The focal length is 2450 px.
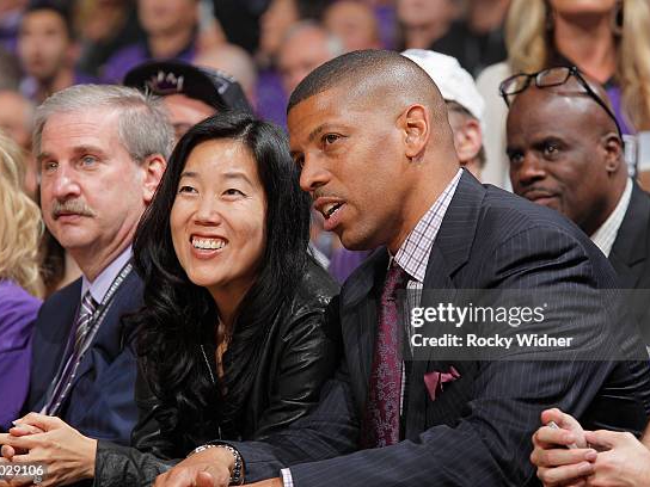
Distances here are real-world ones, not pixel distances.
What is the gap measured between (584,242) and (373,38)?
3641 millimetres

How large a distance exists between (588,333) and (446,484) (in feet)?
1.21

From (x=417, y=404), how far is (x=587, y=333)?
1.27ft

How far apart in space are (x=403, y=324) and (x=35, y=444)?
2.37 ft

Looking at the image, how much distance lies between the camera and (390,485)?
4011mm

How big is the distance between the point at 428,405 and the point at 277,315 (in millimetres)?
658

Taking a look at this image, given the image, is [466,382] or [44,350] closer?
[466,382]

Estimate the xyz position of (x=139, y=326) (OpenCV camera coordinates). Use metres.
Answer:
(-0.40, 0.18, 5.29)

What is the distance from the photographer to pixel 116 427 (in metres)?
5.17

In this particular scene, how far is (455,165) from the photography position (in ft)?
15.3

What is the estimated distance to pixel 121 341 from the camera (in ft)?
17.9

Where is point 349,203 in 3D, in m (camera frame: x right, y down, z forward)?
(0.05, -0.07, 4.53)

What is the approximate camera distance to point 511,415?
158 inches

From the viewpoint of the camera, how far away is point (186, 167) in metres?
5.05

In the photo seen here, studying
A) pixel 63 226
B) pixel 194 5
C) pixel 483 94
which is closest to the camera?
pixel 63 226

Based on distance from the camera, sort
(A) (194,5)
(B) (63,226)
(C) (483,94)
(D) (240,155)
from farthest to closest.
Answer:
(A) (194,5)
(C) (483,94)
(B) (63,226)
(D) (240,155)

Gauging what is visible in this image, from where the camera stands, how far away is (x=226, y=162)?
495 cm

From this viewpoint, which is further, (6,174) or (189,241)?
(6,174)

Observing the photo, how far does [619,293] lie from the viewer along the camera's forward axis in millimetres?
4483

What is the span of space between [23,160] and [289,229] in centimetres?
174

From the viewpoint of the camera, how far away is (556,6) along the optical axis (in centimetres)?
706

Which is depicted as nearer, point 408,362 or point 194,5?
point 408,362

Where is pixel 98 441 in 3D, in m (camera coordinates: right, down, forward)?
(-0.44, 0.39, 4.78)
